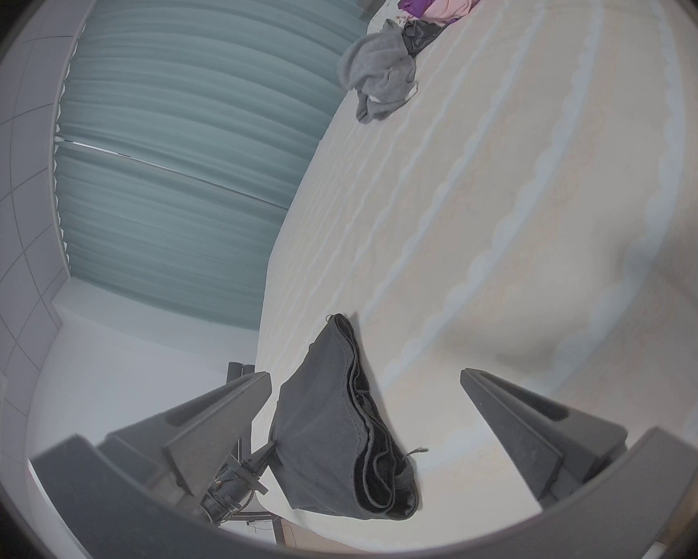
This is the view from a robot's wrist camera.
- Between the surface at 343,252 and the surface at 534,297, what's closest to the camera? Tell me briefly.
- The surface at 534,297 is closer to the camera.
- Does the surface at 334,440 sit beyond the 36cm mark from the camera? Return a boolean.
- False
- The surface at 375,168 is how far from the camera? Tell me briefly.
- That's 30.3cm.
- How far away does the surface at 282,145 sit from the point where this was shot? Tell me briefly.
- The surface at 282,145 sits about 127.8cm away.
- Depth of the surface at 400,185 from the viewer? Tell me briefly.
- About 23.1cm from the camera.
